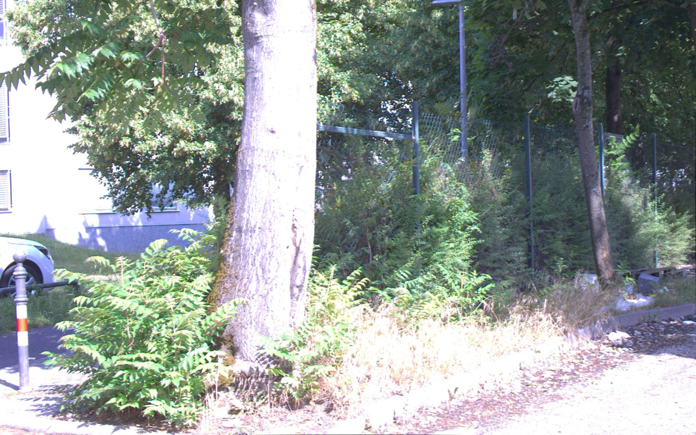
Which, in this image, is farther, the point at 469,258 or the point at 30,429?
the point at 469,258

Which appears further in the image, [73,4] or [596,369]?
[596,369]

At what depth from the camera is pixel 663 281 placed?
54.7 feet

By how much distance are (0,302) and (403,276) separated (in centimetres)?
719

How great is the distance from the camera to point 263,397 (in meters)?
7.75

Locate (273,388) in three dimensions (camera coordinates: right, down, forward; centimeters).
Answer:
(-46, 111, 788)

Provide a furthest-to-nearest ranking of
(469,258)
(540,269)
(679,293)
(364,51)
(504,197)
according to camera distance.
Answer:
(364,51), (679,293), (540,269), (504,197), (469,258)

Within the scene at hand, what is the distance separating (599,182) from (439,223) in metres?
2.98

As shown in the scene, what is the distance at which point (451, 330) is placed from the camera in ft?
31.4

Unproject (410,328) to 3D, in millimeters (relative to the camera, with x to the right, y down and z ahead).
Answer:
(473, 842, 9073)

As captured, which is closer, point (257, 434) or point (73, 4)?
point (257, 434)

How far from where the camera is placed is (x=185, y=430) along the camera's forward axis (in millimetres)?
7589

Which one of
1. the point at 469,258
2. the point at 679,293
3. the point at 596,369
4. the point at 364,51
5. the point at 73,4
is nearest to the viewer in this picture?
the point at 73,4

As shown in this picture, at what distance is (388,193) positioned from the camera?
10.8m

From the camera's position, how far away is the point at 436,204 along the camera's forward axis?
1155 centimetres

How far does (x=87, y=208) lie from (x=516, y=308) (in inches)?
1162

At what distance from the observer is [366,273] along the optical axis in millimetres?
10275

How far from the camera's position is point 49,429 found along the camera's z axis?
26.2 ft

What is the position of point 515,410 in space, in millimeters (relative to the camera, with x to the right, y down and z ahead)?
(1156, 1334, 8454)

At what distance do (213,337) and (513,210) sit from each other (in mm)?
6034

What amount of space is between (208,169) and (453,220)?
12570 mm

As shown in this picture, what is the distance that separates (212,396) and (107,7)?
326 cm

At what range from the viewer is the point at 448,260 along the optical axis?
11.2 meters
